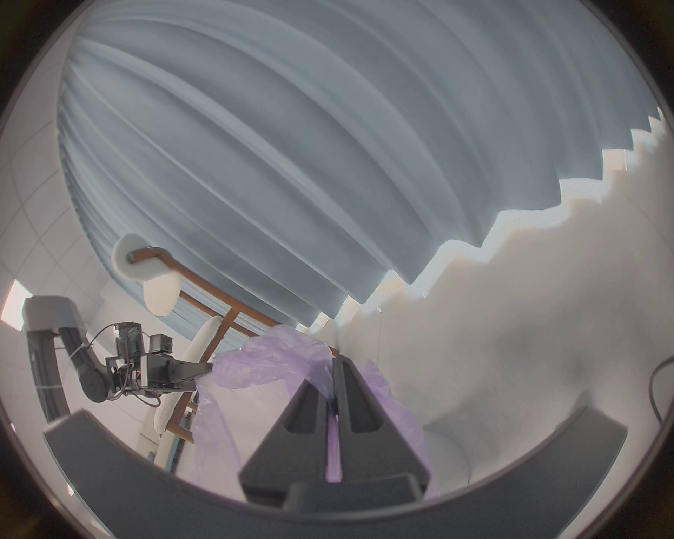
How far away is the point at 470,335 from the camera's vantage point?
0.300 m

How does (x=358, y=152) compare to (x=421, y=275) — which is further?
(x=421, y=275)

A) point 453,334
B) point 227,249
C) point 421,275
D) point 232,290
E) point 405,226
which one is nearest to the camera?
point 453,334

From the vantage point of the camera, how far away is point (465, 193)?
286mm

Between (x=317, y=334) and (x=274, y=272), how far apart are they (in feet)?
1.209

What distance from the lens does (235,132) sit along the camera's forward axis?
34.7 cm

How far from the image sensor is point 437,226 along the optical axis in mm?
408

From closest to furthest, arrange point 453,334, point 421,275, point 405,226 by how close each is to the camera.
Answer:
point 453,334, point 405,226, point 421,275

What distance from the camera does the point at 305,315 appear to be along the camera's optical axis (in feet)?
2.560

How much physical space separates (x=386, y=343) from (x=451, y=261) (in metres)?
0.287

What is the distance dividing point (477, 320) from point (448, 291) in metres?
0.112

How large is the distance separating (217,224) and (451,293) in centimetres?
69.5

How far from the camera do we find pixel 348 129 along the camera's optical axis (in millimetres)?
316

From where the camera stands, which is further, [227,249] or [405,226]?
[227,249]

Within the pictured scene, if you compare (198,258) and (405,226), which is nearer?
(405,226)

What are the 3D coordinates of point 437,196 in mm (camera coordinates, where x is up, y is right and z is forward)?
(154, 214, 331)

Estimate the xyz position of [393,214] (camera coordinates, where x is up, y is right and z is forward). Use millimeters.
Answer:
(127, 133, 394)

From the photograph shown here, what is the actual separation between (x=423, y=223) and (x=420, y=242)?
0.050 metres

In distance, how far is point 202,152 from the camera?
347 mm

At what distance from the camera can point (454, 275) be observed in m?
0.415

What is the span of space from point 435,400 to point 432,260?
0.367 meters

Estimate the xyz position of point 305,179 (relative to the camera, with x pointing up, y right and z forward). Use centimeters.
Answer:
(17.6, -5.9, 32.5)

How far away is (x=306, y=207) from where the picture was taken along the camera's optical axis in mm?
459
